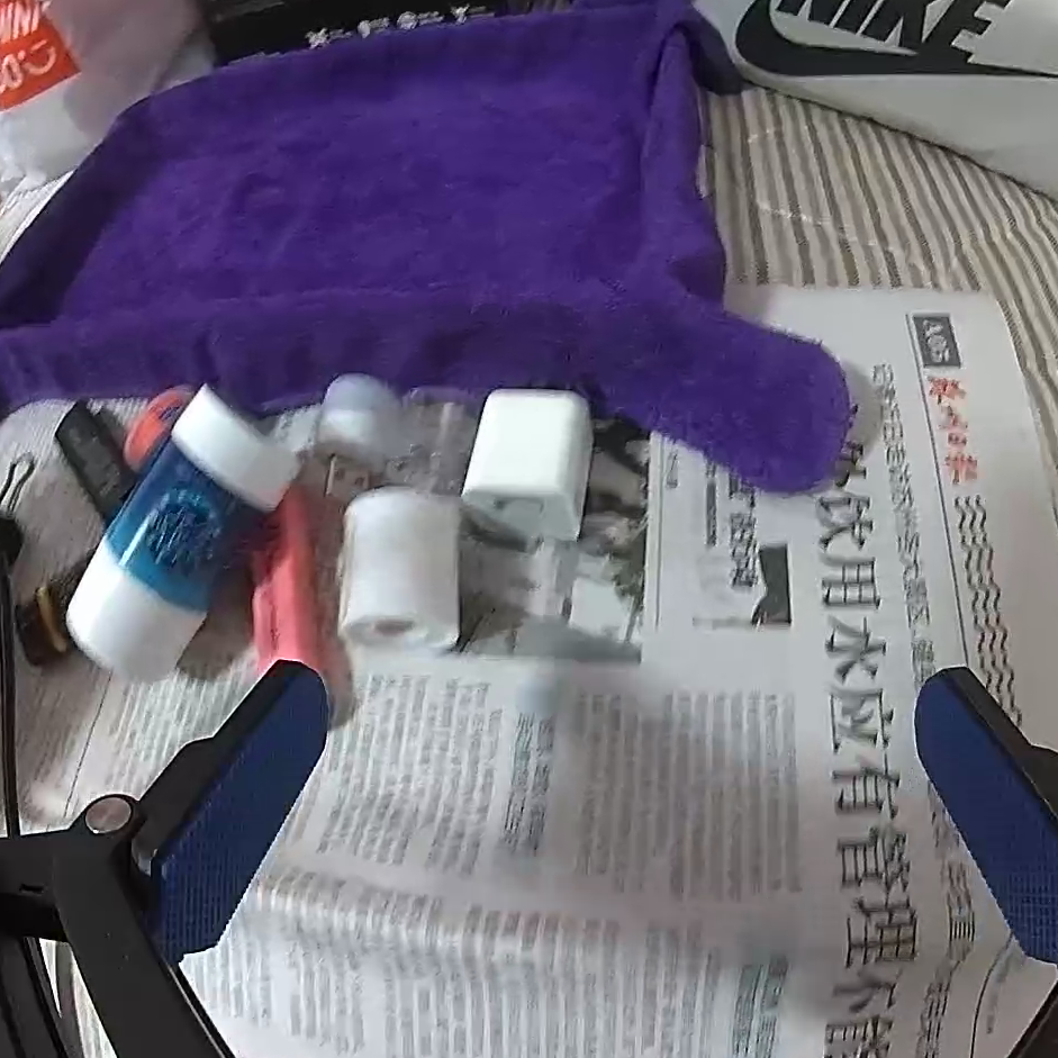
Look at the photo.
Find the depth of the pink stick at 289,595. (Unit: mm)
=> Relative to the camera, the pink stick at 289,595 sits at a depth of 162 millimetres.
Compare the white cube at 527,466 with the newspaper at 609,887: which one is closer to the camera?
=> Between the newspaper at 609,887 and the white cube at 527,466, the nearer to the camera turns out to be the newspaper.
Looking at this photo, what's the depth of the white cylinder at 401,567, in mm?
=> From the lens, the white cylinder at 401,567 is about 151 millimetres away.
How far into the scene is the blue-and-white bottle at 182,539, counting from the camera, in mm?
=> Seen from the camera, the blue-and-white bottle at 182,539 lies at a depth of 144 millimetres.
Ignore everything else; how wide is the white cube at 527,466, in mm?
=> The real width of the white cube at 527,466 is roughly 30 millimetres.
